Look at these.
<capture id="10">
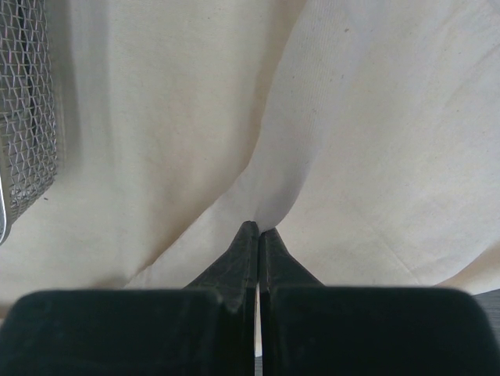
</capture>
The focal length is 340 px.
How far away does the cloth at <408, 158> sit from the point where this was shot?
0.219m
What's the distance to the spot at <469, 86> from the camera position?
0.203m
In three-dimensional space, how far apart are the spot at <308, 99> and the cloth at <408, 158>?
0.082m
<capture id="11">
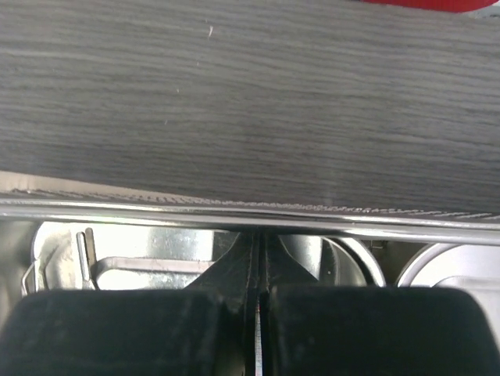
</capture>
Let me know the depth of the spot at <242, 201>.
0.162m
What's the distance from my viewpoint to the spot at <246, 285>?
0.081m
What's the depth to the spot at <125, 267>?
0.162m
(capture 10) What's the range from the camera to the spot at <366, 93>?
0.205m
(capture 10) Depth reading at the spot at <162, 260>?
0.242m
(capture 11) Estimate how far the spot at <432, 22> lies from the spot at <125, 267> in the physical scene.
0.181m
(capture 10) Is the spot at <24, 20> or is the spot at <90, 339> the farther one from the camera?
the spot at <24, 20>
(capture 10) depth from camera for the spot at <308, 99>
0.193m
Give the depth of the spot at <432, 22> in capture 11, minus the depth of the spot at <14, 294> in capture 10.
-0.109m
